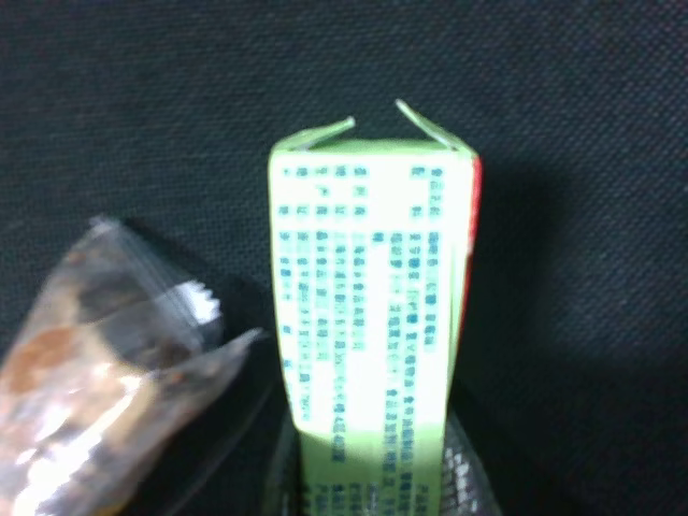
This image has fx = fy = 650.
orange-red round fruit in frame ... No.
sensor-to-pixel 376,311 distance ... 0.090 m.
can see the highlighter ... No.
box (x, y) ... 366,280
